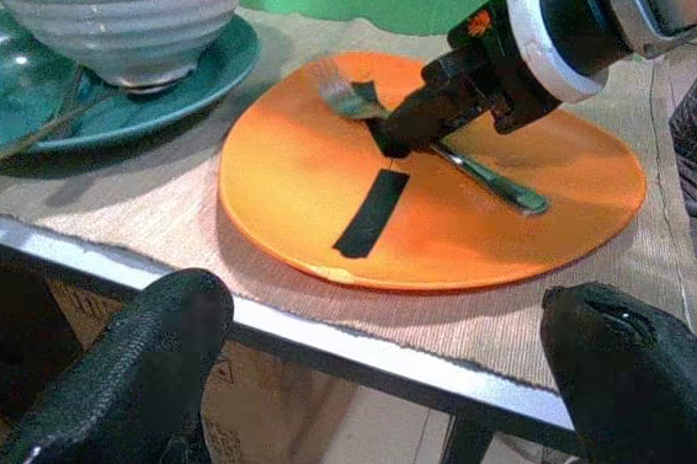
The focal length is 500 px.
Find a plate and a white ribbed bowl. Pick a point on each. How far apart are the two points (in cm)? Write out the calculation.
Plate: pixel (302, 166), depth ≈ 26.4 cm
White ribbed bowl: pixel (137, 20), depth ≈ 24.7 cm
Offset in the image plane ≈ 10.7 cm
Depth offset = 26.4 − 24.7 = 1.7 cm
Straight-line distance = √(offset in the image plane² + depth offset²) = √(10.7² + 1.7²) = 10.8 cm
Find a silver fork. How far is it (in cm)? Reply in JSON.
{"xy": [334, 86], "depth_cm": 30.7}
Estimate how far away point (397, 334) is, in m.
0.20
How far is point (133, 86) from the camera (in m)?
0.29
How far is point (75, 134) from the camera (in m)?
0.27
